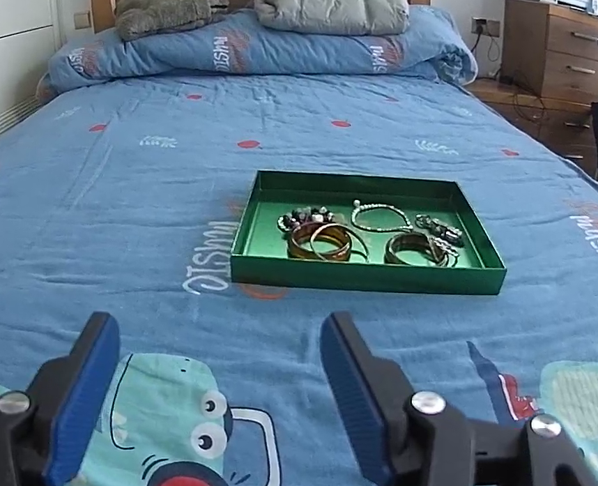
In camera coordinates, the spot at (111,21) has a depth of 1.62m.
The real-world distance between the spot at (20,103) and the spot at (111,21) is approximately 0.57m.
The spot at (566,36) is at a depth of 1.49m.
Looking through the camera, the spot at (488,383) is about 0.35m away.
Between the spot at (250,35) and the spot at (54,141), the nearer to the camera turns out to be the spot at (54,141).
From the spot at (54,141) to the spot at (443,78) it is 1.33m.
